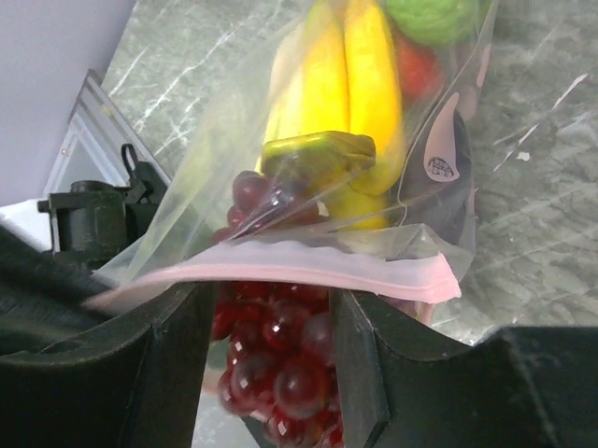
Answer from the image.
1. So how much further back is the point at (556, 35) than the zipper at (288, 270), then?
Approximately 7 inches
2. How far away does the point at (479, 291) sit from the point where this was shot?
Approximately 12 inches
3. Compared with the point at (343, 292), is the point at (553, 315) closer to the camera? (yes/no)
No
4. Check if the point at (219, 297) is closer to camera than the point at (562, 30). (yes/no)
Yes
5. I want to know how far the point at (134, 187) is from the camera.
Approximately 20 inches
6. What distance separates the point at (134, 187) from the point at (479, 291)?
Approximately 16 inches
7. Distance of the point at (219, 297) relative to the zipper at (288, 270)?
Approximately 2 inches
